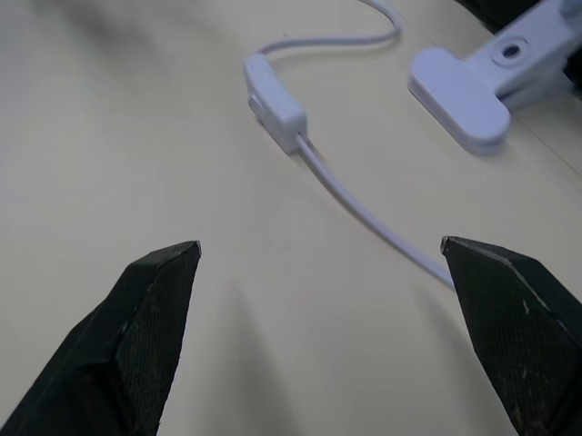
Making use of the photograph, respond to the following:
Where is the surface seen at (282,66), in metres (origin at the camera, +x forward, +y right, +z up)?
(0.233, -0.003, 0.099)

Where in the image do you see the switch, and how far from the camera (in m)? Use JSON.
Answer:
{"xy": [273, 113], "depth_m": 0.181}

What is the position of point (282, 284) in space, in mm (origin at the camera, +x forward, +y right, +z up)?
(153, -2, -29)

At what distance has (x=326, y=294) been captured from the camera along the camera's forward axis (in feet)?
0.504

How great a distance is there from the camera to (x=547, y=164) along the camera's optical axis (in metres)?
0.202

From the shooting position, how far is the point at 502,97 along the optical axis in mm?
200

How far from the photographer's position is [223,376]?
130mm

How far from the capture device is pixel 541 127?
216 millimetres

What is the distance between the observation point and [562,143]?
0.690ft

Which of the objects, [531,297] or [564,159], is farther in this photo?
[564,159]

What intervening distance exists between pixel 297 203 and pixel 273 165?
0.028 m

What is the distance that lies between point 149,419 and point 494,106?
0.703 feet

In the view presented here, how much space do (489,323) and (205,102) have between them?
0.191 meters

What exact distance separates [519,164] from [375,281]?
0.117 meters

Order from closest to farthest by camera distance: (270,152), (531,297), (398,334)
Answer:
(531,297)
(398,334)
(270,152)

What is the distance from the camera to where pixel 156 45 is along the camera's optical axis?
24.2 cm

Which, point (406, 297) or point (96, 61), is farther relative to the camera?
point (96, 61)

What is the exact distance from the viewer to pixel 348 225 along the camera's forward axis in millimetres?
174
